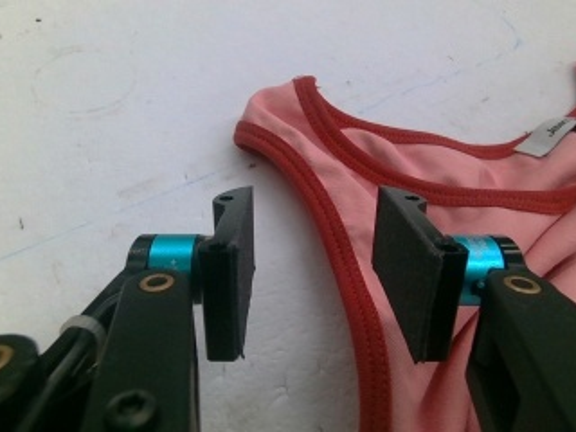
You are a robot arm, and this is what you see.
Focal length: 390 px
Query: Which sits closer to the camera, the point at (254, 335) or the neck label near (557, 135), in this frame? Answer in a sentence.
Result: Depth-wise, of the point at (254, 335) and the neck label near (557, 135), the nearer is the point at (254, 335).
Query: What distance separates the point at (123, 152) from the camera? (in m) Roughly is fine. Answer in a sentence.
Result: The camera sees the point at (123, 152) at a depth of 0.17m.
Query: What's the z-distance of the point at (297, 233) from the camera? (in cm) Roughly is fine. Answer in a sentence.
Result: The z-distance from the camera to the point at (297, 233) is 16cm.
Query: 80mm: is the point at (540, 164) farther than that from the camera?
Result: Yep.
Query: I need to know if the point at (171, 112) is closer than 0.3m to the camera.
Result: Yep.
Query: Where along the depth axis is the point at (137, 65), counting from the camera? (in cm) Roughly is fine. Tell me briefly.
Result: The depth of the point at (137, 65) is 21cm.
